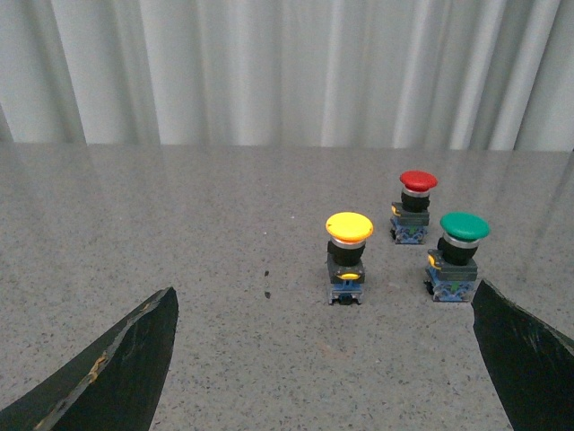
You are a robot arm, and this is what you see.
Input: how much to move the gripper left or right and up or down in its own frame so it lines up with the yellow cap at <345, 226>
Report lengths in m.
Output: 0.039 metres right / 0.080 metres down.
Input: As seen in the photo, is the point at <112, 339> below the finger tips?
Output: Yes.
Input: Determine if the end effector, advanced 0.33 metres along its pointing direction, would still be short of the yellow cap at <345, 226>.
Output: No.
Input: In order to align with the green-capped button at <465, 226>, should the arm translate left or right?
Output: Right.
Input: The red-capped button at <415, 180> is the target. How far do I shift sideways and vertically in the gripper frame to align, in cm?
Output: 12.8 centimetres right / 8.2 centimetres down.
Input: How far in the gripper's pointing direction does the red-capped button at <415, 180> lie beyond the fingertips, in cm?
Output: About 27.0 centimetres.
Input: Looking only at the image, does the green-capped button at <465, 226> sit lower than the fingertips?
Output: No.
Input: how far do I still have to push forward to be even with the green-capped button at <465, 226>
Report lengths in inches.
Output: About 6.9 inches.
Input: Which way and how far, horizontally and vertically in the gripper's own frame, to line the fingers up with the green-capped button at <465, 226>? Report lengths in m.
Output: 0.139 metres right / 0.082 metres down.
